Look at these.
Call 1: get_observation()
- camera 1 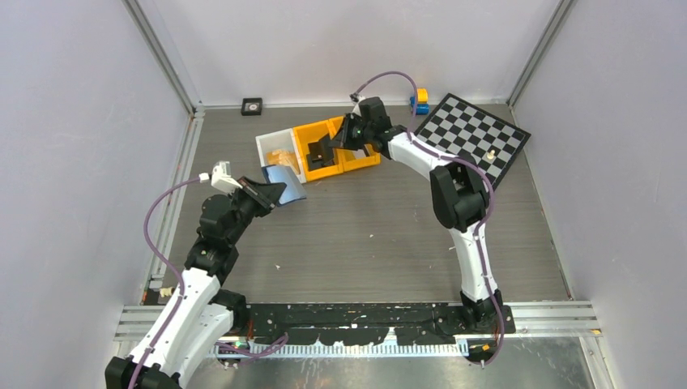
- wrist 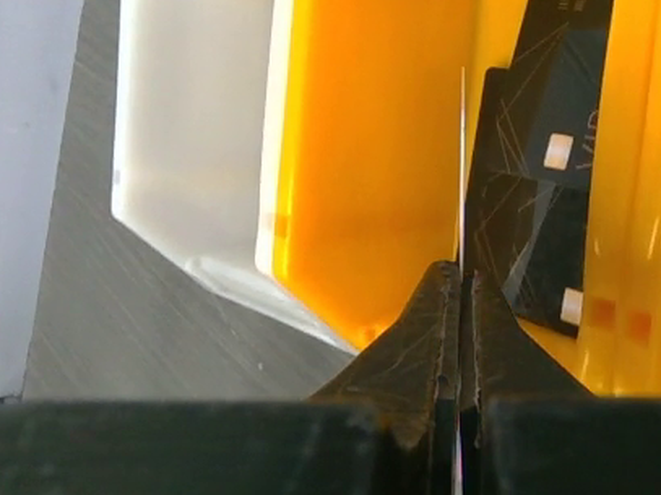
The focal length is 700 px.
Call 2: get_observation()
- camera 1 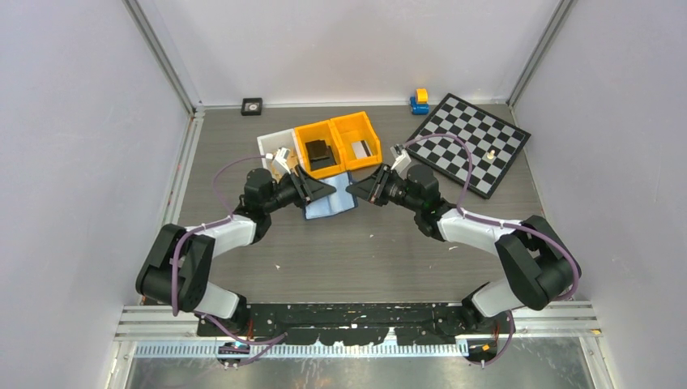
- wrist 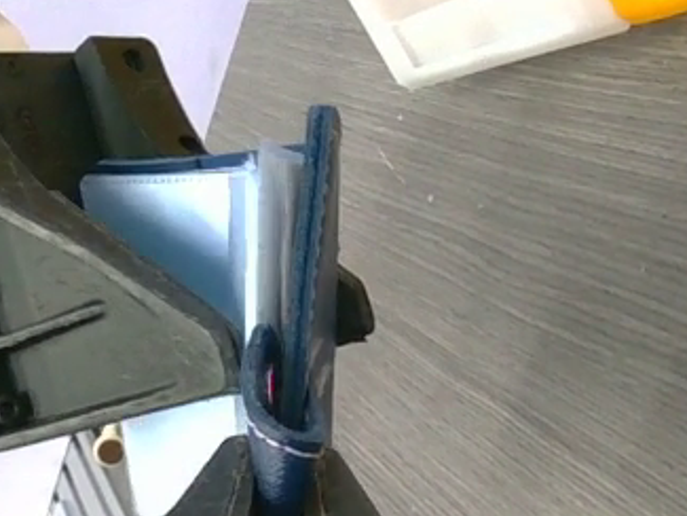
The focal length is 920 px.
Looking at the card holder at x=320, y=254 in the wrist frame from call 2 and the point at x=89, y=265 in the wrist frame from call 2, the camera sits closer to the card holder at x=320, y=254 in the wrist frame from call 2.
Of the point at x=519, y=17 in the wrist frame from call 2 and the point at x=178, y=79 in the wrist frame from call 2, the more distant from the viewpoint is the point at x=178, y=79 in the wrist frame from call 2.
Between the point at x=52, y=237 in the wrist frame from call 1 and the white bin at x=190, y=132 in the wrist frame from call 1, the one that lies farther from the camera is the point at x=52, y=237 in the wrist frame from call 1.
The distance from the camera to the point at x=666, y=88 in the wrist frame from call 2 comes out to 13 inches.
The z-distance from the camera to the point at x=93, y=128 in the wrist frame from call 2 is 10 inches.
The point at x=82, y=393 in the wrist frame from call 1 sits 22 inches from the camera.
